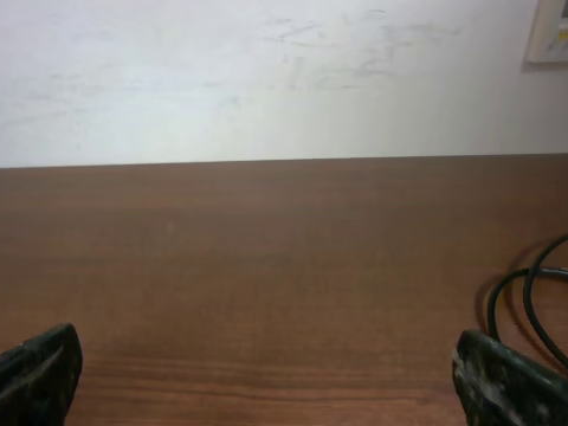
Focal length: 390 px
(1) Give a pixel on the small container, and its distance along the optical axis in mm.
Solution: not in view
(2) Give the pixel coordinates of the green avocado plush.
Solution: not in the image
